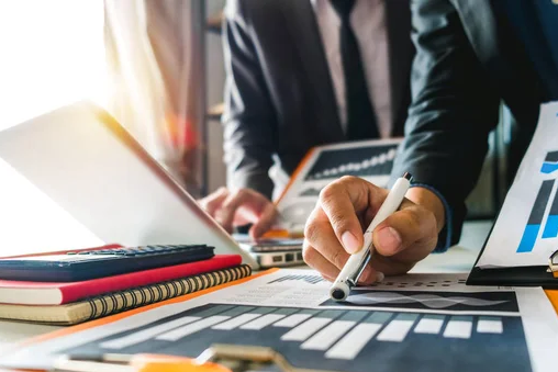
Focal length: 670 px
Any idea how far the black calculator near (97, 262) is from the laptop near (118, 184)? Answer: 4.4 inches
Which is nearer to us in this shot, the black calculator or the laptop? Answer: the black calculator
